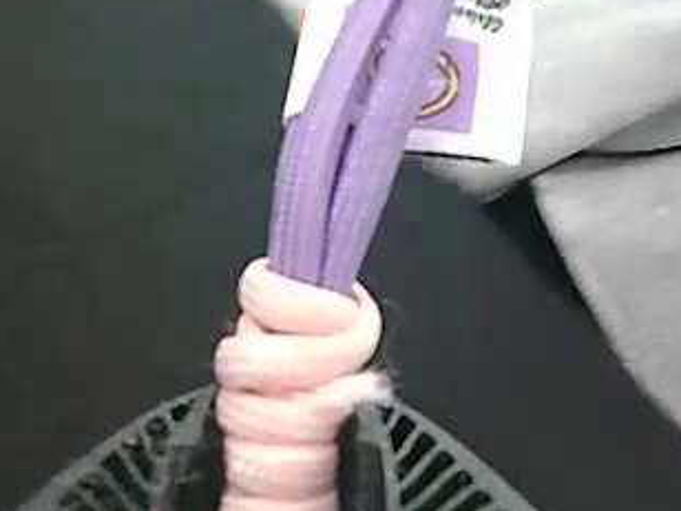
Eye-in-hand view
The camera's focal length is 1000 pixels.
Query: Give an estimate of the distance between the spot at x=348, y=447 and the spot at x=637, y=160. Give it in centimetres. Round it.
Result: Straight line: 44 centimetres.
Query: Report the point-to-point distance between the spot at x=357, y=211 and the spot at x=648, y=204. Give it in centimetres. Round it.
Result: 42 centimetres
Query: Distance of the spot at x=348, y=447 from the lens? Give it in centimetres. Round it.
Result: It's about 12 centimetres away.
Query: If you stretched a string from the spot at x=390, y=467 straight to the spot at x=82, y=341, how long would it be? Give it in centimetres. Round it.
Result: Somewhere around 34 centimetres.
